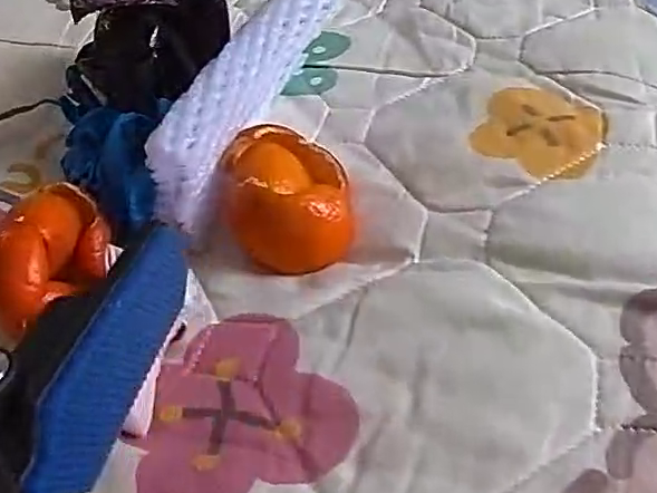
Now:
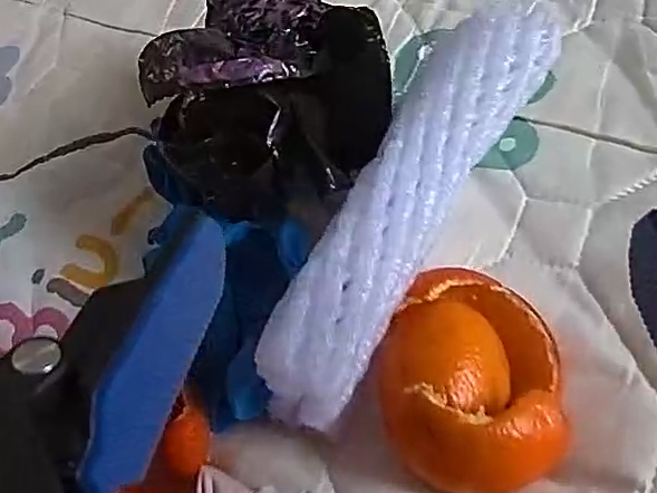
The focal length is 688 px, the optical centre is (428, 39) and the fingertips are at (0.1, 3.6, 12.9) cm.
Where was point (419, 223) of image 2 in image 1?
[245, 84]
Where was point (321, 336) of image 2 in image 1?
[184, 131]
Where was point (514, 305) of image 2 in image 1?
[314, 149]
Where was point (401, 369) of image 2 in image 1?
[237, 178]
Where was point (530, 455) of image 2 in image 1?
[328, 227]
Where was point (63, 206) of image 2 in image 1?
out of view
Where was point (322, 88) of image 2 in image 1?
[184, 27]
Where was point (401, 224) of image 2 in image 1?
[233, 82]
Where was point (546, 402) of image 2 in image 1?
[335, 193]
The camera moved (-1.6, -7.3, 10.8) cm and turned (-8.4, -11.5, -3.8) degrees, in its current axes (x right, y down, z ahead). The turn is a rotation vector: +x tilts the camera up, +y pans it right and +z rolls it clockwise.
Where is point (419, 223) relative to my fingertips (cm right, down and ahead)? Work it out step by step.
Same point in image 1: (245, 84)
Lens distortion: small
With the camera's turn undone = (245, 84) rotated by (8.4, 11.5, 3.8) degrees = (388, -25)
Shift in y = -25 - 223 = -248 px
Pixels from centre = -25 - 39 = -64 px
Depth = (focal length × move down - pixels from centre × move ahead) / shift = (688 × (-7.3) - (-64) × 10.8) / (-248) = (-5022.4 - (-691.2)) / (-248) = -4331.2 / (-248) = 17.5 cm
Right of the camera = (x - centre x) × depth / focal length = (419 - 428) × 17.5 / 688 = -0.2 cm
Down from the camera = (y - centre y) × depth / focal length = (223 - 39) × 17.5 / 688 = 4.7 cm
Offset = (right, down, depth) - fingertips = (-0.2, 4.7, 17.5) - (0.1, 3.6, 12.9) = (-0.3, 1.1, 4.6) cm
Between the fingers? no
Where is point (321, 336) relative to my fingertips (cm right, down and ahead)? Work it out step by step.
Same point in image 1: (184, 131)
Lens distortion: large, but it mostly cancels out here
With the camera's turn undone = (184, 131) rotated by (8.4, 11.5, 3.8) degrees = (330, 16)
Shift in y = 16 - 336 = -320 px
Pixels from centre = 16 - 39 = -23 px
Depth = (focal length × move down - pixels from centre × move ahead) / shift = (688 × (-7.3) - (-23) × 10.8) / (-320) = (-5022.4 - (-248.4)) / (-320) = -4774 / (-320) = 14.9 cm
Right of the camera ≈ -2.5 cm
Down from the camera ≈ 7.0 cm
Offset = (right, down, depth) - fingertips = (-2.5, 7.0, 14.9) - (0.1, 3.6, 12.9) = (-2.6, 3.4, 2.0) cm
Between the fingers? no
